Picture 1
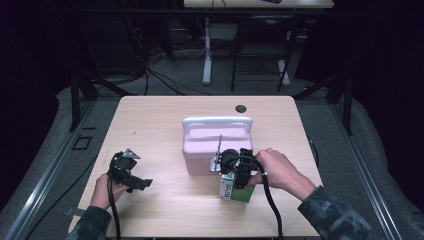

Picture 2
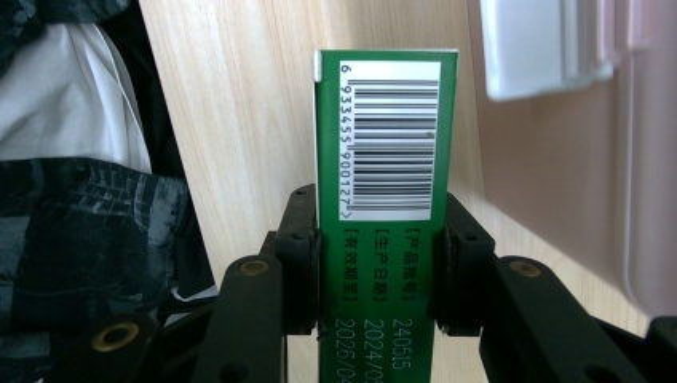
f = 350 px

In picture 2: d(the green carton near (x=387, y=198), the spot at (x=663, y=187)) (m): 0.081
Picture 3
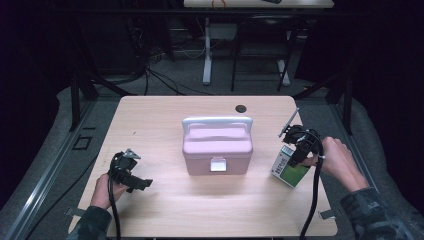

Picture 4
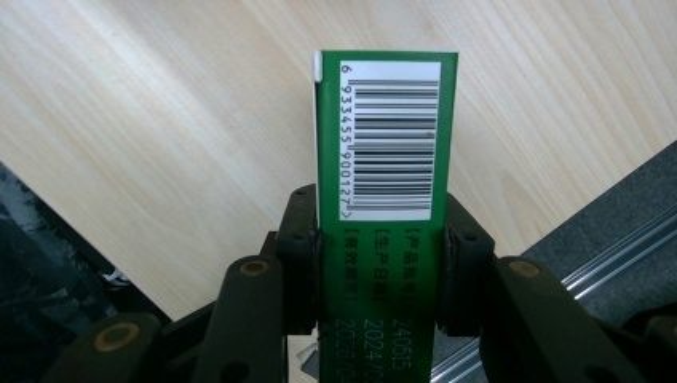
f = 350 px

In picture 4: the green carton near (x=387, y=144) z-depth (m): 0.076
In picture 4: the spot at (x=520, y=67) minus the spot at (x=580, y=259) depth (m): -0.741
